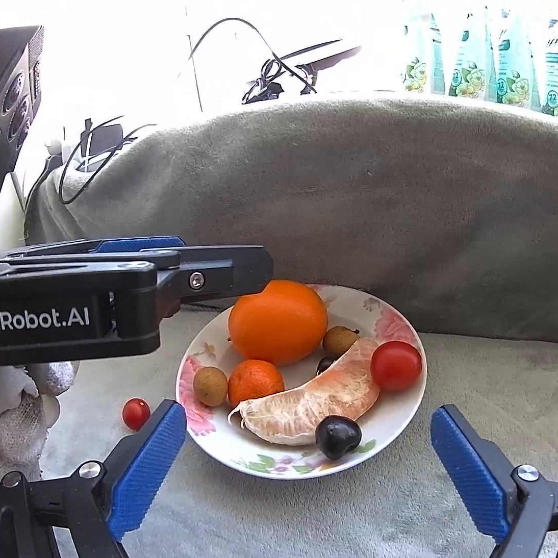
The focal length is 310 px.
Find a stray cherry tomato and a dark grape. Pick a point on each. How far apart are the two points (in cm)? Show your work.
Stray cherry tomato: pixel (136, 413), depth ≈ 21.0 cm
Dark grape: pixel (337, 436), depth ≈ 15.7 cm
Difference in the image plane ≈ 14.9 cm
Depth difference = 21.0 − 15.7 = 5.3 cm
Straight-line distance = √(difference in the image plane² + depth difference²) = √(14.9² + 5.3²) = 15.8 cm
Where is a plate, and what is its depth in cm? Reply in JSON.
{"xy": [399, 422], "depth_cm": 17.1}
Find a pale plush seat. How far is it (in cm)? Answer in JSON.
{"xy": [330, 547], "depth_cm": 14.2}
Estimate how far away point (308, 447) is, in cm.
18.1
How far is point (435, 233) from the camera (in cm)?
20.7
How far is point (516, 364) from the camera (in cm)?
21.8
